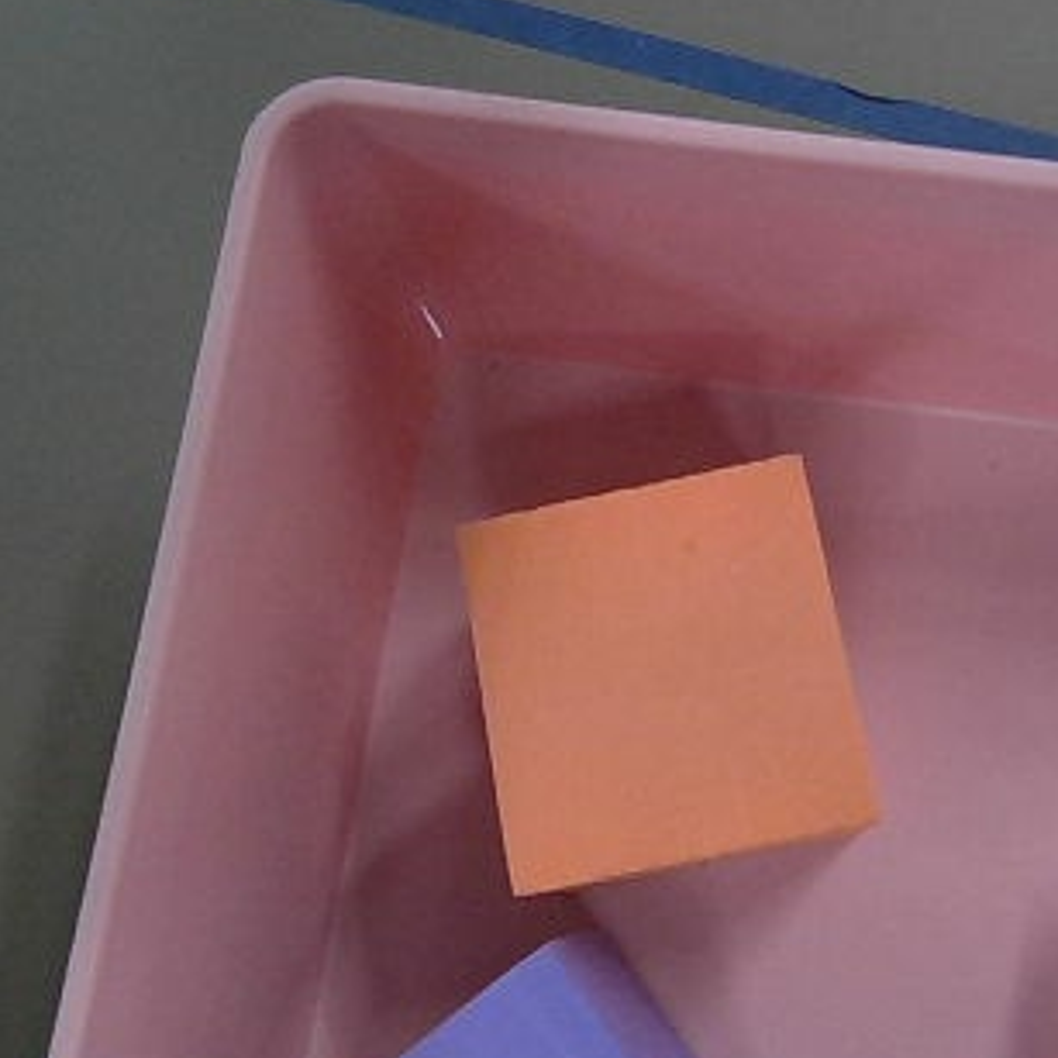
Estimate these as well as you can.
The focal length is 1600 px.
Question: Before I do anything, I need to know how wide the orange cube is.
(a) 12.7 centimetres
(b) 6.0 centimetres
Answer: (b) 6.0 centimetres

